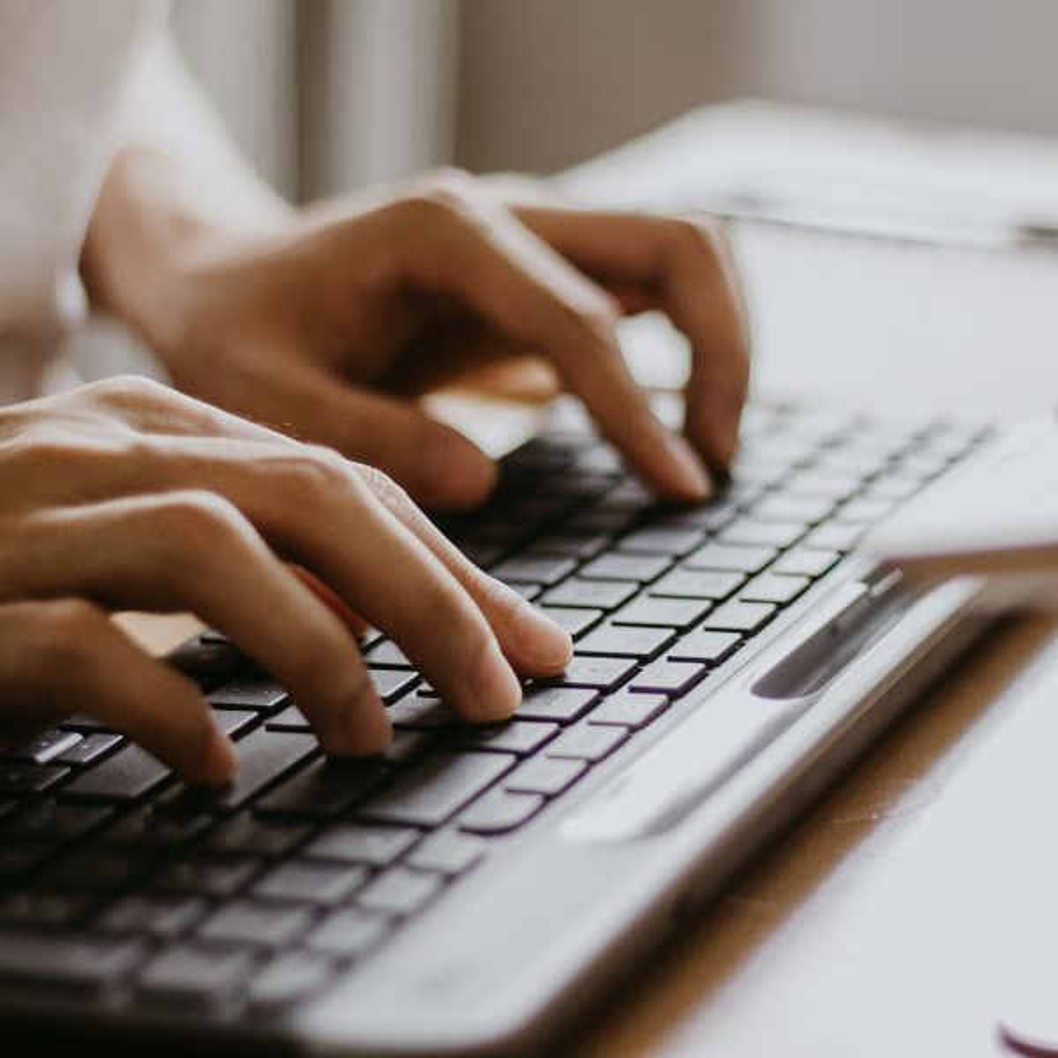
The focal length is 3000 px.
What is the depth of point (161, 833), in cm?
52.0
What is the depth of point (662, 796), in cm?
52.4
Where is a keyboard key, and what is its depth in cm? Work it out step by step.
Location: (436, 789)
Edges: (364, 819), (515, 757)
Apparent span = sqrt((515 - 364)^2 + (819 - 757)^2) = 163 px
True span: about 2.9 cm
Distance = focal length * true span / apparent span = 3000 * 2.9 / 163 = 53.4 cm
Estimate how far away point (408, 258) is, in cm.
76.8
